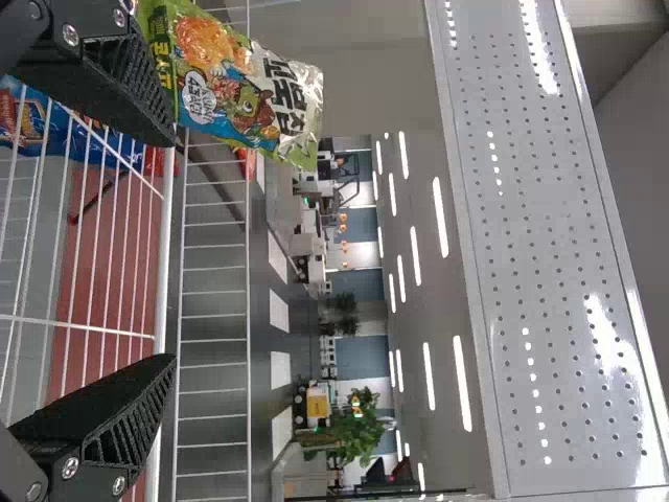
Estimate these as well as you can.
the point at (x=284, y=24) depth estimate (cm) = 188.6
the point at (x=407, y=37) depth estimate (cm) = 186.7
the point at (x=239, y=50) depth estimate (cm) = 48.8
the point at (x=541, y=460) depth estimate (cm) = 41.3
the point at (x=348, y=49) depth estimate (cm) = 191.1
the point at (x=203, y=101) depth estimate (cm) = 44.4
